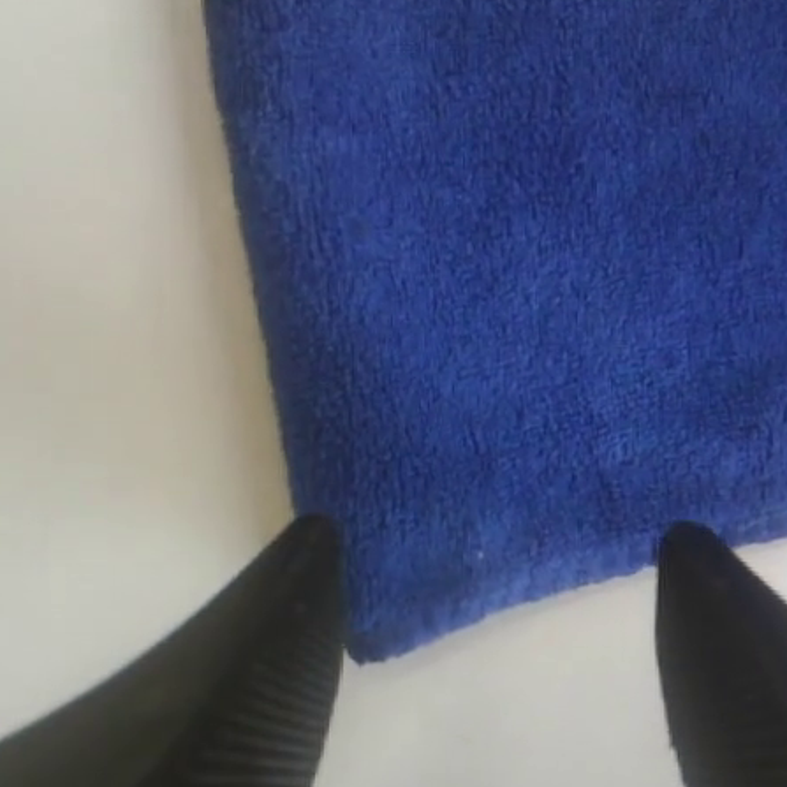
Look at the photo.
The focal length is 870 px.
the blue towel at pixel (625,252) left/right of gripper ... Right.
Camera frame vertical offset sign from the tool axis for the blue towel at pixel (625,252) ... Up.
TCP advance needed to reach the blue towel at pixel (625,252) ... 4.9 centimetres.
